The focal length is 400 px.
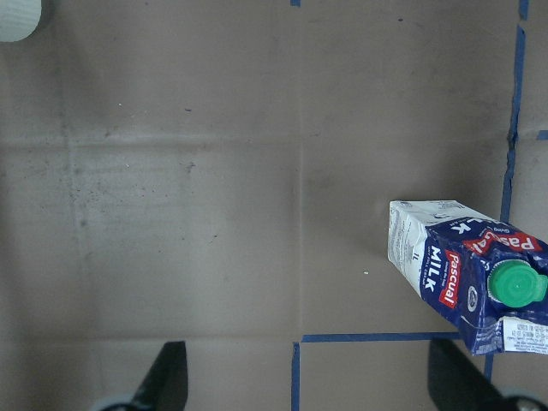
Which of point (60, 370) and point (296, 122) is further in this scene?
point (60, 370)

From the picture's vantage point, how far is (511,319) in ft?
0.906

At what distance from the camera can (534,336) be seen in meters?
0.271

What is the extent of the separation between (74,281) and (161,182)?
0.157 metres

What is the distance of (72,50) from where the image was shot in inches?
16.22

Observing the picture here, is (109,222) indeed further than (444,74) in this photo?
Yes

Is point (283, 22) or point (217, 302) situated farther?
point (217, 302)

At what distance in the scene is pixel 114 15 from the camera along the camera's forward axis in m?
0.406

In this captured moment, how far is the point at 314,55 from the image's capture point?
41.4 centimetres

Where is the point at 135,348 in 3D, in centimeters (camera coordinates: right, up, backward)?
(-16.7, -16.9, -47.7)

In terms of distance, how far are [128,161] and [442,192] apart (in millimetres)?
349

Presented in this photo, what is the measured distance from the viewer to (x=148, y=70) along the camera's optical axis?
0.416 metres

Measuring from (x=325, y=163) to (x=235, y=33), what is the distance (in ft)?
0.543

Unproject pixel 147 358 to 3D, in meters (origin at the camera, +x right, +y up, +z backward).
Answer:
(-0.154, -0.183, -0.479)

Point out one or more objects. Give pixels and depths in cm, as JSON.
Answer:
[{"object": "milk", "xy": [462, 270], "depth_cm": 29.2}]

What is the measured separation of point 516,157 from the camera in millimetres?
436

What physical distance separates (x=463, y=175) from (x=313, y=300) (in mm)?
219

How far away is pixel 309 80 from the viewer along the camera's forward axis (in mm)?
419
